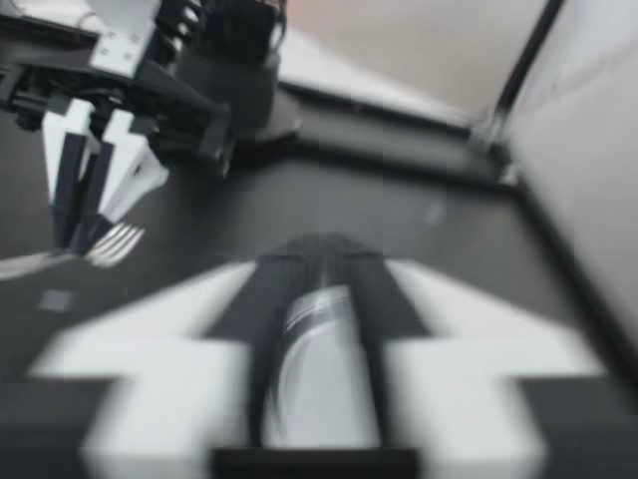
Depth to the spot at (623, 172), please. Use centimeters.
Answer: About 77.1 cm.
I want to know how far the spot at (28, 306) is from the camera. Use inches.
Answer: About 19.0 in.
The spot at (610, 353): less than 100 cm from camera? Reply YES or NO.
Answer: YES.
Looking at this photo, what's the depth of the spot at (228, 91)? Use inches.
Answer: About 30.0 in.
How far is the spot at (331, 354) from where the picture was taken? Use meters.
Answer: About 0.533 m.
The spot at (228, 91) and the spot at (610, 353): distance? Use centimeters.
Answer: About 51.3 cm.
